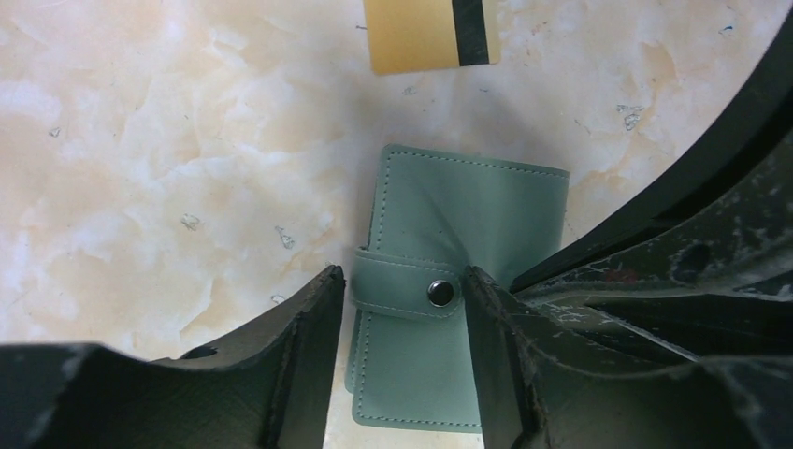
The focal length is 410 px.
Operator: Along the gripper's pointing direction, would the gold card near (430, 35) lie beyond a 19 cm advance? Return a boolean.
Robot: False
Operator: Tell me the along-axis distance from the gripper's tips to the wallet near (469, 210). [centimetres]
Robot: 2.1 cm forward.
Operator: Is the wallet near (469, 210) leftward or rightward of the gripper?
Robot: Right, no doubt.
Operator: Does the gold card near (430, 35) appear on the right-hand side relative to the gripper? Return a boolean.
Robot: True
